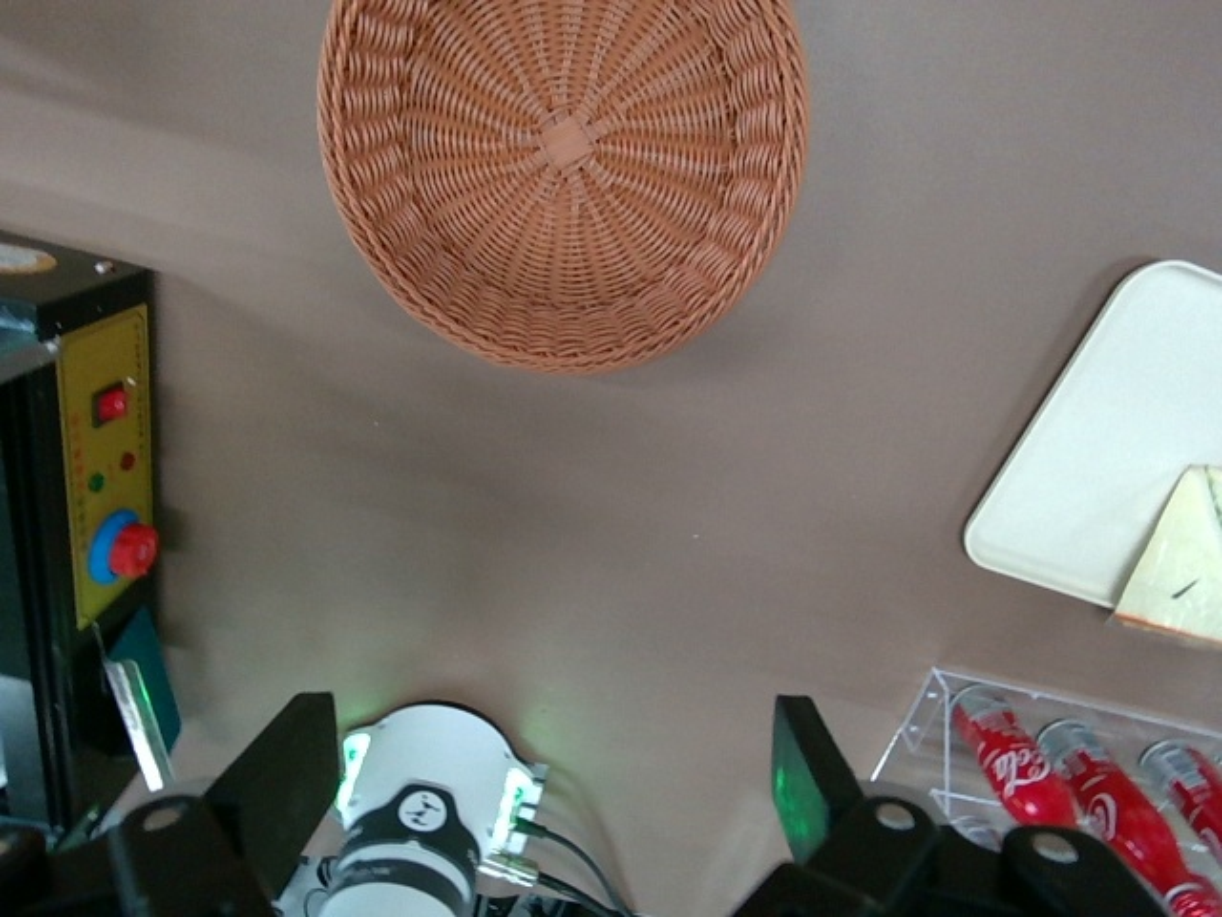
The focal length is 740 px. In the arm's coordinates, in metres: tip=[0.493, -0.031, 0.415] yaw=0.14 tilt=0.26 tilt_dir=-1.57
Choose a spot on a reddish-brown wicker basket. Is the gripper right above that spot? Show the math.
Reddish-brown wicker basket: pixel (566, 176)
Going straight down, the gripper lands at: (614, 317)
Error right in the image ≈ -0.031 m
Error up in the image ≈ 0.092 m
Image right, in the arm's axes = (cos(yaw), sin(yaw)) = (cos(0.14), sin(0.14)) = (0.990, 0.140)
Image up, in the arm's axes = (-sin(yaw), cos(yaw)) = (-0.140, 0.990)
Move = error right * image right + error up * image up = -0.031 * (0.990, 0.140) + 0.092 * (-0.140, 0.990) = (-0.044, 0.087) m
Target = tip + move = (0.493, -0.031) + (-0.044, 0.087) = (0.449, 0.056) m
Length of the move = sqrt((-0.044)^2 + 0.087^2) = 0.097 m
Lined up (within 0.02 m)? 0.097 >= 0.02, so no
